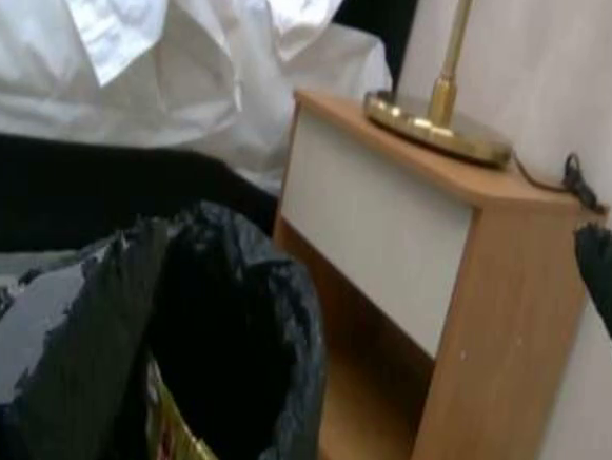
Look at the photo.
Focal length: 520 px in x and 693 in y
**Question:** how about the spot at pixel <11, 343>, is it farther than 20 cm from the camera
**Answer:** No.

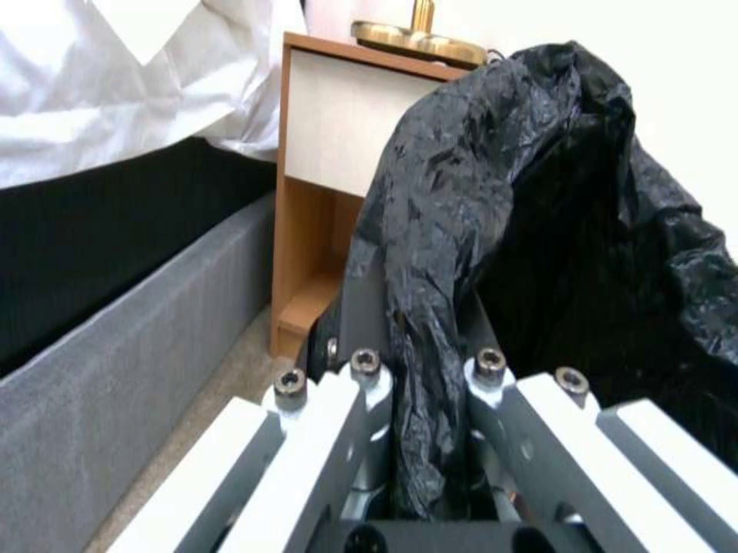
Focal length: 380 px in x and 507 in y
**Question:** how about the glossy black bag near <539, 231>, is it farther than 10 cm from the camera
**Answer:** Yes.

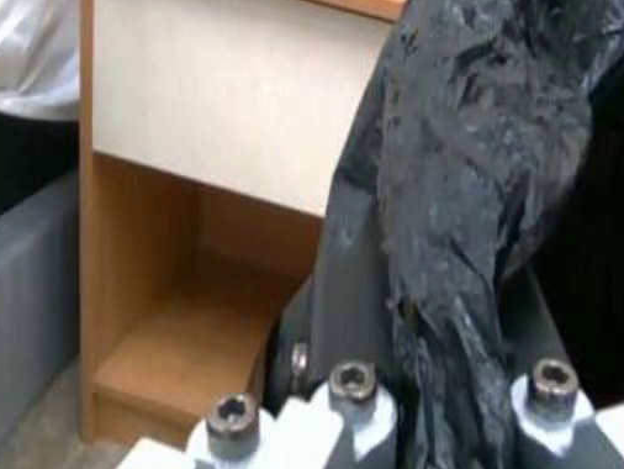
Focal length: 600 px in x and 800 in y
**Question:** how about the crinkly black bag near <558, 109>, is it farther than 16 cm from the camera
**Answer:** No.

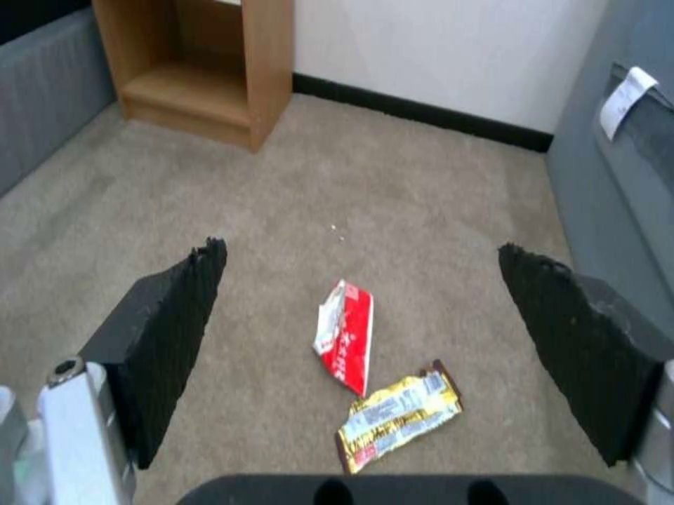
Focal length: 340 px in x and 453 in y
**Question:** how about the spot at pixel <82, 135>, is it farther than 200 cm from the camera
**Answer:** No.

